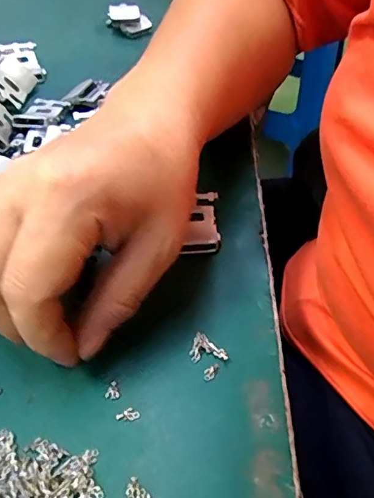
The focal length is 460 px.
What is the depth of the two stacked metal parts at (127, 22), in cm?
39.4
